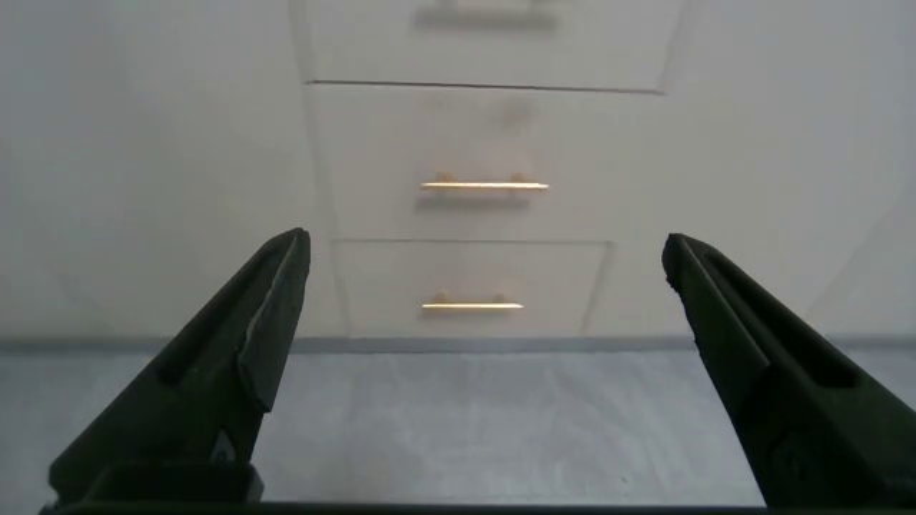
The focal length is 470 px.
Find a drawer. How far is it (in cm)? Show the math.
Pixel: (395, 272)
Opposite edges: (344, 289), (591, 289)
Span in pixels = 591 - 344 = 247 px
Actual span: about 39.8 cm
Depth = focal length * actual span / span in pixels = 470 * 39.8 / 247 = 75.7 cm
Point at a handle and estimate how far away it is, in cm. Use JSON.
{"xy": [520, 185], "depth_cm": 60.5}
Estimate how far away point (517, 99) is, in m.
0.537
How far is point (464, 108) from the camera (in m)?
0.542
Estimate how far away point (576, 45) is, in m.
0.496
